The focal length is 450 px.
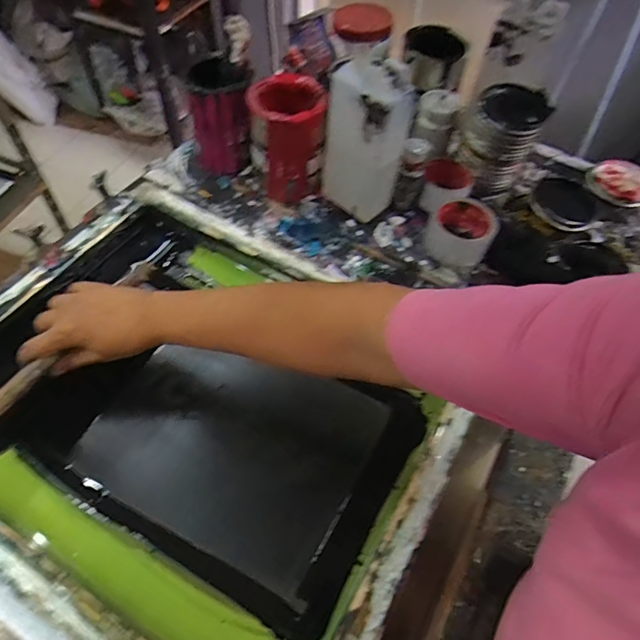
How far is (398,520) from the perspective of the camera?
0.44 m

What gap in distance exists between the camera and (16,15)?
6.214ft

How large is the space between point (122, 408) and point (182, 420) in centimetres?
7.4

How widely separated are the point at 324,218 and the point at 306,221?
0.03m

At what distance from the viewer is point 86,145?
2062mm

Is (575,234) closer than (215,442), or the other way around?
(215,442)

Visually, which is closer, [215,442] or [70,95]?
[215,442]

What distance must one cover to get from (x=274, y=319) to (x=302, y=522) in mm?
239

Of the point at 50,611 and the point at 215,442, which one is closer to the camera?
the point at 50,611

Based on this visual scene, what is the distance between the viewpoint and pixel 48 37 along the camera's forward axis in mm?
1922

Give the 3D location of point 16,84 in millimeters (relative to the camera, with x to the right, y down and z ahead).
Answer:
(-1326, -1030, 1975)

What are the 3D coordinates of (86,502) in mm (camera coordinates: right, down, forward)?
(-244, 190, 470)

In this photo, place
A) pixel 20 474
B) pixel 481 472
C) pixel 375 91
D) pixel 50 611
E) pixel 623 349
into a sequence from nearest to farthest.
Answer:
1. pixel 623 349
2. pixel 50 611
3. pixel 20 474
4. pixel 375 91
5. pixel 481 472

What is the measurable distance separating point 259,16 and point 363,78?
1788mm

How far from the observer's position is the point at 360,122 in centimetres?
56.9

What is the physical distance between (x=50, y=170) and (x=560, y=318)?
2.31 m

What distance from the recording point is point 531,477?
0.52 meters

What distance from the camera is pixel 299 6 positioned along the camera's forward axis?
1989 mm

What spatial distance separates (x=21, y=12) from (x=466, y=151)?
215.0 centimetres

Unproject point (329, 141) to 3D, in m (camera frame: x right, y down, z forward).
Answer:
(0.013, -0.250, 0.633)

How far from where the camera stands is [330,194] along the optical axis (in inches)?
28.19

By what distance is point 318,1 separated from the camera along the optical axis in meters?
2.01

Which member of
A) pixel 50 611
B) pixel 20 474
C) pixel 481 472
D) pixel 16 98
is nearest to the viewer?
pixel 50 611
